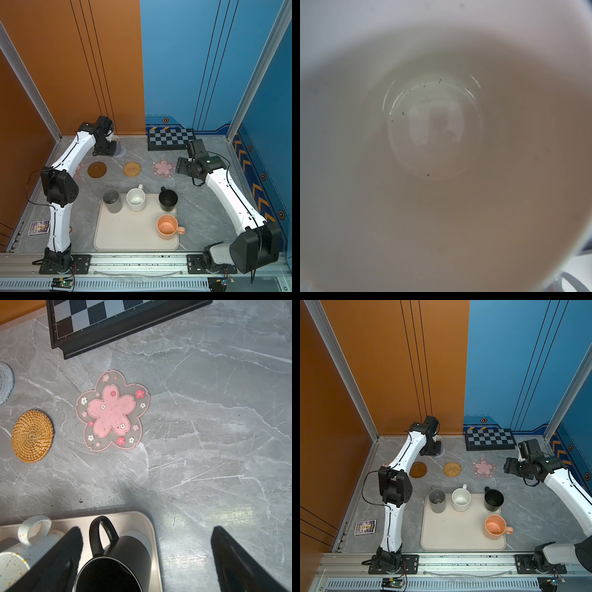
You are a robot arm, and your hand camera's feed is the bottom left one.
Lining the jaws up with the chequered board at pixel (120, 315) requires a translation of 4 cm left and 15 cm up.
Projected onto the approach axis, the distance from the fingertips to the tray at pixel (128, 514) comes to 14 cm.
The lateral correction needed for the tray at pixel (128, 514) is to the left.
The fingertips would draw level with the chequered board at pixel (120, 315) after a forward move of 30 cm.
